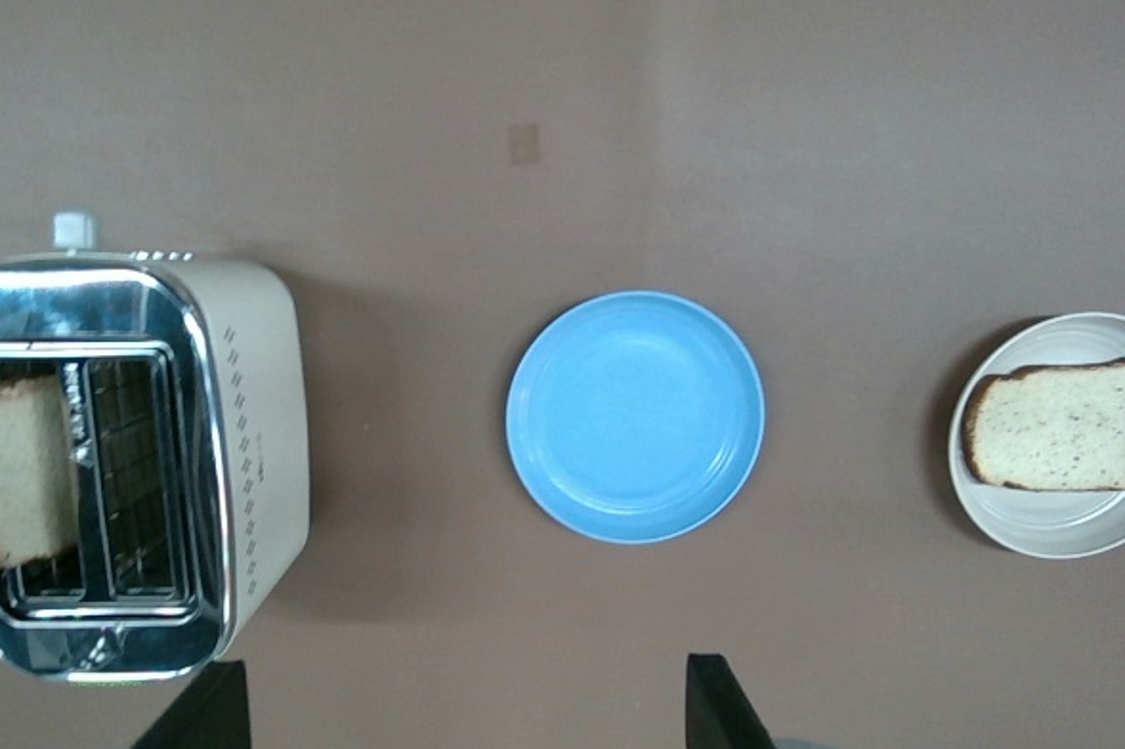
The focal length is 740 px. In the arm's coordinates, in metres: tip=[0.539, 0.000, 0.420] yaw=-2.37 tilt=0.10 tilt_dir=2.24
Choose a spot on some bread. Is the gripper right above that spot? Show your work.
Bread: pixel (2, 476)
Going straight down, the gripper lands at: (512, 371)
Error right in the image ≈ -0.266 m
Error up in the image ≈ -0.019 m
Image right, in the arm's axes = (cos(yaw), sin(yaw)) = (cos(-2.37), sin(-2.37)) = (-0.717, -0.697)
Image up, in the arm's axes = (-sin(yaw), cos(yaw)) = (0.697, -0.717)
Move = error right × image right + error up × image up = -0.266 × (-0.717, -0.697) + (-0.019) × (0.697, -0.717) = (0.177, 0.199) m
New position = tip + move = (0.539, 0.000) + (0.177, 0.199) = (0.716, 0.199) m
Length of the move = √(0.177² + 0.199²) = 0.266 m
Lined up (within 0.02 m)? 0.266 ≥ 0.02, so no
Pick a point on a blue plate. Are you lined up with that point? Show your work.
Blue plate: pixel (635, 413)
Going straight down, the gripper lands at: (512, 371)
Error right in the image ≈ 0.096 m
Error up in the image ≈ -0.035 m
Image right, in the arm's axes = (cos(yaw), sin(yaw)) = (cos(-2.37), sin(-2.37)) = (-0.717, -0.697)
Image up, in the arm's axes = (-sin(yaw), cos(yaw)) = (0.697, -0.717)
Move = error right × image right + error up × image up = 0.096 × (-0.717, -0.697) + (-0.035) × (0.697, -0.717) = (-0.093, -0.042) m
New position = tip + move = (0.539, 0.000) + (-0.093, -0.042) = (0.446, -0.042) m
Length of the move = √((-0.093)² + (-0.042)²) = 0.102 m
Lined up (within 0.02 m)? 0.102 ≥ 0.02, so no
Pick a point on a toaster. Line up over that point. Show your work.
Toaster: pixel (172, 348)
Going straight down, the gripper lands at: (512, 371)
Error right in the image ≈ -0.180 m
Error up in the image ≈ 0.045 m
Image right, in the arm's axes = (cos(yaw), sin(yaw)) = (cos(-2.37), sin(-2.37)) = (-0.717, -0.697)
Image up, in the arm's axes = (-sin(yaw), cos(yaw)) = (0.697, -0.717)
Move = error right × image right + error up × image up = -0.180 × (-0.717, -0.697) + 0.045 × (0.697, -0.717) = (0.160, 0.093) m
New position = tip + move = (0.539, 0.000) + (0.160, 0.093) = (0.699, 0.093) m
Length of the move = √(0.160² + 0.093²) = 0.185 m
Lined up before the move (within 0.02 m)? 0.185 ≥ 0.02, so no
